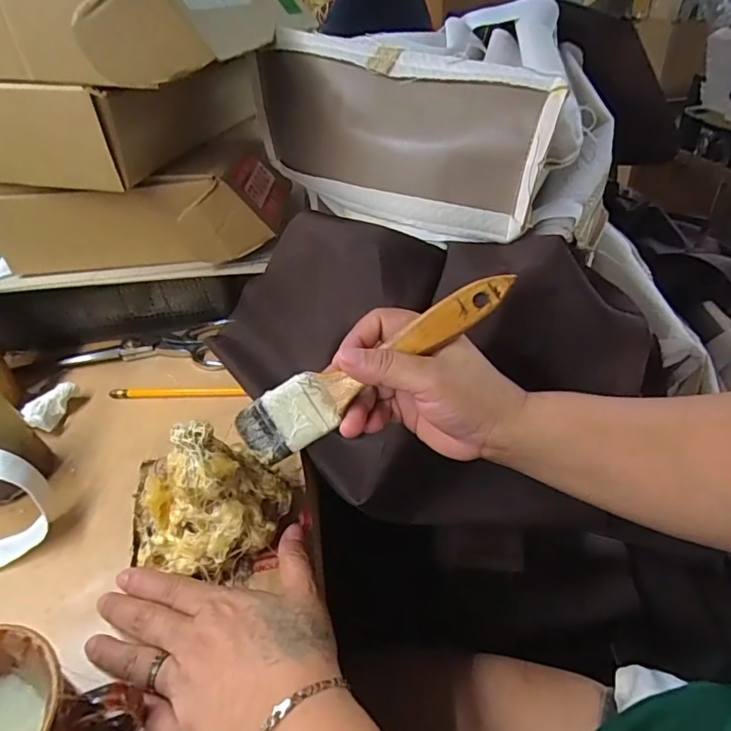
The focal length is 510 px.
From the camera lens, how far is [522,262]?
340 millimetres

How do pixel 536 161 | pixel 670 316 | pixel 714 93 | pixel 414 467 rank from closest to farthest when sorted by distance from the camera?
pixel 536 161 < pixel 414 467 < pixel 670 316 < pixel 714 93

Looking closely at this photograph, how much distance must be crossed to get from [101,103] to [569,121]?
313 mm

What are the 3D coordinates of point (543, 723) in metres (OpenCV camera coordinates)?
(0.119, 0.238, 0.340)

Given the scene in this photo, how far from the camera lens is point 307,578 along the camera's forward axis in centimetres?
29.4

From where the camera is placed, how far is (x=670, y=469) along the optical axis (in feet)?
0.907

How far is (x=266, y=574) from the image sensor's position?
1.048 feet

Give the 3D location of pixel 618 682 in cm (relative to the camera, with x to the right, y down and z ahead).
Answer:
(17.6, 22.1, 35.4)

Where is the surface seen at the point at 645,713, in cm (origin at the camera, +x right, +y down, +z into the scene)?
(16.3, 20.2, 29.5)

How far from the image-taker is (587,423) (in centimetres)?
28.0

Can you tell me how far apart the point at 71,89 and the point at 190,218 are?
0.366ft

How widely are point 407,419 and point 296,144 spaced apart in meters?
0.264

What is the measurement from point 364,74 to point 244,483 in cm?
30.2

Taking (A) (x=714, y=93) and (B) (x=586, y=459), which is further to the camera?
(A) (x=714, y=93)

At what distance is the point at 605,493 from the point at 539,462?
0.044 m

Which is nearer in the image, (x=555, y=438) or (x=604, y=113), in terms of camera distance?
(x=555, y=438)

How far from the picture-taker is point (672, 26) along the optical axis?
1661 millimetres

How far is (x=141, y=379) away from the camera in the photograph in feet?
1.617

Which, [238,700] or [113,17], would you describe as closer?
[238,700]

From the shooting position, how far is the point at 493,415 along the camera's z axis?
27.1 cm

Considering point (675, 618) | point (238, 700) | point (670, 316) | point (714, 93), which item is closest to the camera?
point (238, 700)

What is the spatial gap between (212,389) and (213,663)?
24.7 cm

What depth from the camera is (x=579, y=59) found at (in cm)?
49.8
